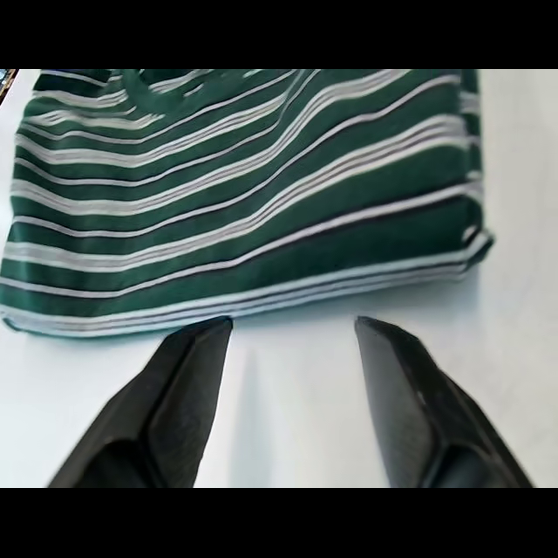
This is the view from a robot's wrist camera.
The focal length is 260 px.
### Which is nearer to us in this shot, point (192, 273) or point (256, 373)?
point (256, 373)

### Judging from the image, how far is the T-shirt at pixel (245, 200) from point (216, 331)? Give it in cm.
8.6 centimeters

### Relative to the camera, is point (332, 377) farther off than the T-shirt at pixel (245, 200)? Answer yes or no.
no

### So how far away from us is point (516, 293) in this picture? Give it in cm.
9.8 centimeters

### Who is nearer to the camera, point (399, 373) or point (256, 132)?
point (399, 373)

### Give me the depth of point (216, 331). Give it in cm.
8.4 centimeters

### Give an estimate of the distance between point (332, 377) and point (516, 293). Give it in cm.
7.6 centimeters

